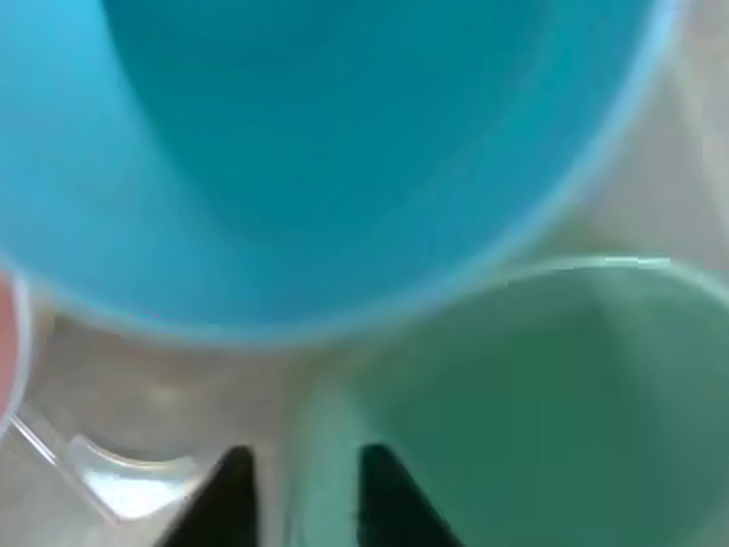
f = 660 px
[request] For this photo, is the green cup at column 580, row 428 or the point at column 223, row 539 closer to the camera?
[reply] point at column 223, row 539
